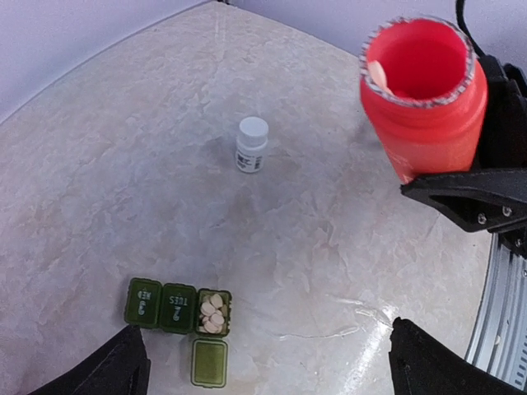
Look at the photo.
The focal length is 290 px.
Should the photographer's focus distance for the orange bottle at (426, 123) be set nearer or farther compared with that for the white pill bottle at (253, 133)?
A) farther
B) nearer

B

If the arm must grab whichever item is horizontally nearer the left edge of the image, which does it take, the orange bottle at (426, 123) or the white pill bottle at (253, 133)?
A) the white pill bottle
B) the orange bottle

A

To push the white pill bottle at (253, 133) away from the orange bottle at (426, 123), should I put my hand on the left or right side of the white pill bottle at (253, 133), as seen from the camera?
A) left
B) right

B

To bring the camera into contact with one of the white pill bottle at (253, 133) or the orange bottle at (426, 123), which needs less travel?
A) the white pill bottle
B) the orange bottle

B

